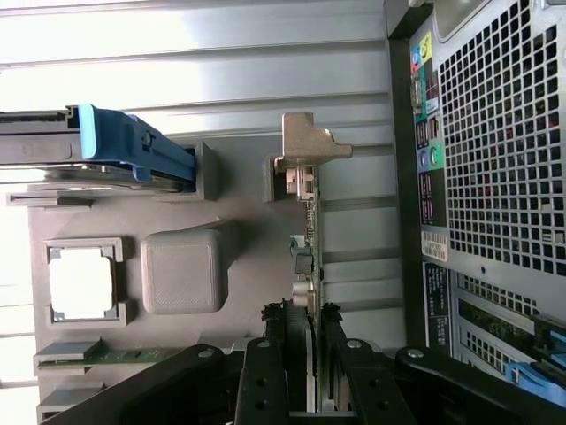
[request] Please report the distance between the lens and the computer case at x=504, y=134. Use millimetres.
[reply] 155mm.
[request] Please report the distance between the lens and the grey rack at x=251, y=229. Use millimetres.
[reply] 262mm.
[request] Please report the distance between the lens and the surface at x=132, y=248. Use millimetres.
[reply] 260mm.
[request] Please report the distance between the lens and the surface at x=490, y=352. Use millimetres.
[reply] 211mm.
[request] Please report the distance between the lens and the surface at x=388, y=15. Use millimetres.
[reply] 244mm.
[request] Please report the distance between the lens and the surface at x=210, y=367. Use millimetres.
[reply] 97mm.
